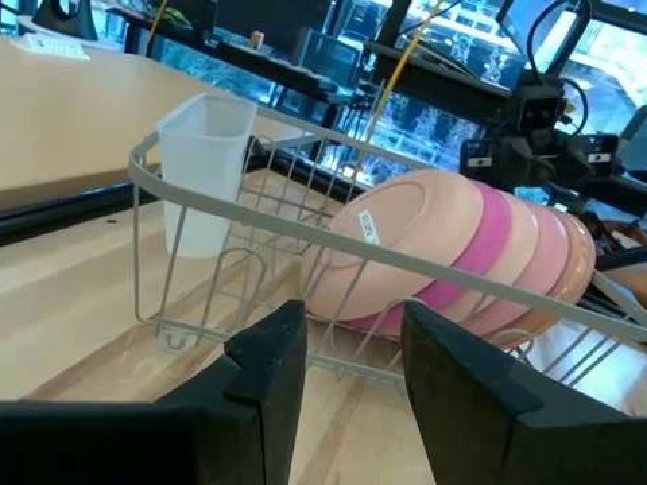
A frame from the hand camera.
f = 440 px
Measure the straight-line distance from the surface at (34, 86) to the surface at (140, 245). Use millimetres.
559
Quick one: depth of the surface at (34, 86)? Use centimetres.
75.6
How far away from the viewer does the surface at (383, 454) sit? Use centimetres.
29.4
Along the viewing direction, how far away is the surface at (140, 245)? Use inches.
16.5
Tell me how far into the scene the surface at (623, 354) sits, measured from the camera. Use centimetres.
57.9
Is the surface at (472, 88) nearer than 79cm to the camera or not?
Nope.
